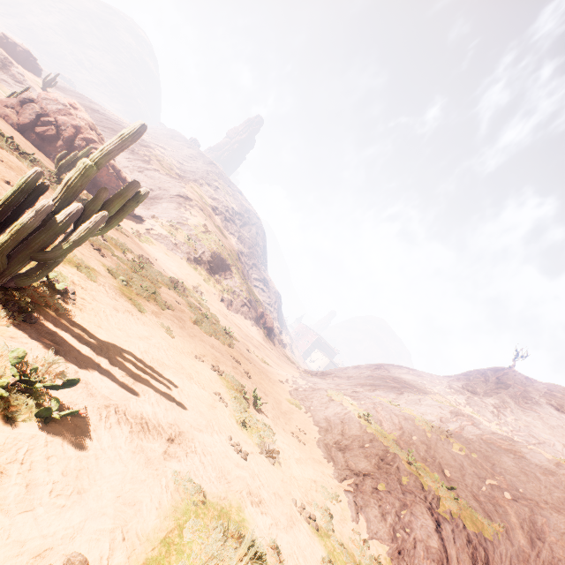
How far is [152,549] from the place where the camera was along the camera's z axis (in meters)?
3.31

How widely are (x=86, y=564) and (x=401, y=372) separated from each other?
4130 centimetres

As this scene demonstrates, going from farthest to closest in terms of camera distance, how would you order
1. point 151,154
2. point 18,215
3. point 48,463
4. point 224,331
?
point 151,154, point 224,331, point 18,215, point 48,463

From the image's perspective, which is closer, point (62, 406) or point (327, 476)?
point (62, 406)

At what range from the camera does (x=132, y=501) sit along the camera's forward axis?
143 inches

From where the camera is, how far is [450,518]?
9.82 metres

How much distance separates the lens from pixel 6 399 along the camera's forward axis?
3.35 meters

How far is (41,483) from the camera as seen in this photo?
2.98 metres

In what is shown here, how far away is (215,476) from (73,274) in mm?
6606

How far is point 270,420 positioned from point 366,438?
227 inches

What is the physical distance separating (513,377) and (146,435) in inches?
1879

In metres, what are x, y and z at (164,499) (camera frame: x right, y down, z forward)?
(-1.69, 3.10, 4.05)

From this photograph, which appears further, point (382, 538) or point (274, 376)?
point (274, 376)

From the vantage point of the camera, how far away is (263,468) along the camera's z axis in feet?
24.1

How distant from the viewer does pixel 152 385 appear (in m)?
6.38

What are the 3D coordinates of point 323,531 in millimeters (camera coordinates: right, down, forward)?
(1029, 6227, 7078)

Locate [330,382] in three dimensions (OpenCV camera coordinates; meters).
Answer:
(5.05, 10.51, 29.64)

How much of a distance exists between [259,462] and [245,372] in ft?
24.8

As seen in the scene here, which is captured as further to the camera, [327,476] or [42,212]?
[327,476]

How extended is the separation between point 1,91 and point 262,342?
171 feet

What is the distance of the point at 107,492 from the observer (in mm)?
3441

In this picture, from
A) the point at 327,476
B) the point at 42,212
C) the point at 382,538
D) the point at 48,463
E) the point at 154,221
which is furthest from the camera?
the point at 154,221

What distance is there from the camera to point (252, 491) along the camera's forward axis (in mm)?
6027
